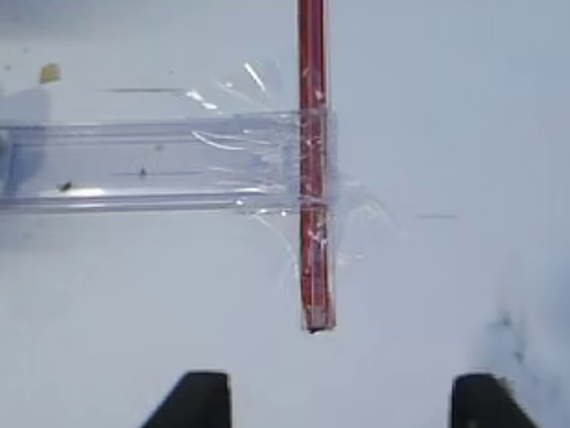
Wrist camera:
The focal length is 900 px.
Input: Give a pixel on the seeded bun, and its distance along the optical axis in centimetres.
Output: Seeded bun not found
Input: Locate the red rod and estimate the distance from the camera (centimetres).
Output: (308, 58), 36.1 cm
